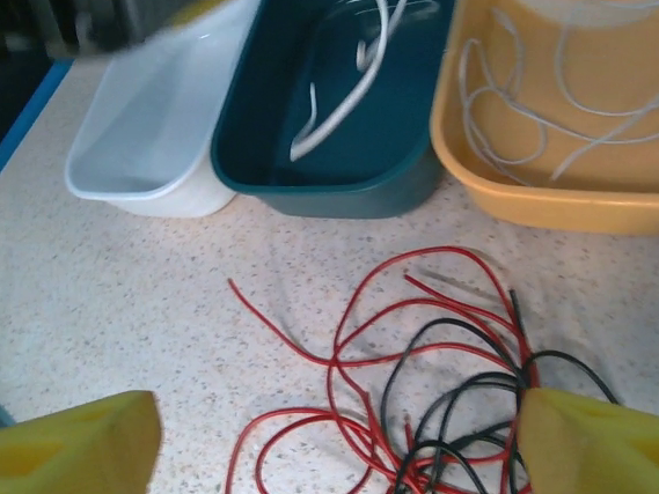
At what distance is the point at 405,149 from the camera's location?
12.91 inches

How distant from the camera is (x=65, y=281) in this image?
43.7 cm

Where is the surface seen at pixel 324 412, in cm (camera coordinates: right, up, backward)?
(-0.3, -10.2, -27.9)

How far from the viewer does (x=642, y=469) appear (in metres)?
0.061

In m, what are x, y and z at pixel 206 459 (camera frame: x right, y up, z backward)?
(-0.082, -0.143, -0.303)

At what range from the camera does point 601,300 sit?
0.798 feet

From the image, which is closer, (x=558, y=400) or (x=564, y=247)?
(x=558, y=400)

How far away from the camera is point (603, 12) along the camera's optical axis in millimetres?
301

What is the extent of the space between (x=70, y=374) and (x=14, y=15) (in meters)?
0.359

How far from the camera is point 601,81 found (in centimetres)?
28.4

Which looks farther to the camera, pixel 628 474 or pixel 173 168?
pixel 173 168

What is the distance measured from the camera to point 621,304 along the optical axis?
9.40 inches

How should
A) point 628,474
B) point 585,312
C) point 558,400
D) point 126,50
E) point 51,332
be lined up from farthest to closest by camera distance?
point 51,332 > point 585,312 > point 126,50 > point 558,400 > point 628,474

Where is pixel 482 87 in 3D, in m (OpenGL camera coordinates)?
(0.103, 0.108, -0.303)

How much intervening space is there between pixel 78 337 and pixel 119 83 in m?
0.241

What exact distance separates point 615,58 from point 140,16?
299 millimetres

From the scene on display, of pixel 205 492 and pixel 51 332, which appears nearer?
pixel 205 492

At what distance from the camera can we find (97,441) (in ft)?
0.239

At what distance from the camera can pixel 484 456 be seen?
238mm

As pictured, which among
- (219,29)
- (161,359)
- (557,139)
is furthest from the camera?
(219,29)

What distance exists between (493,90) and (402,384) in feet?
0.674

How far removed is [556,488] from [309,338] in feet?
0.767

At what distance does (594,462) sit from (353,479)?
0.219m
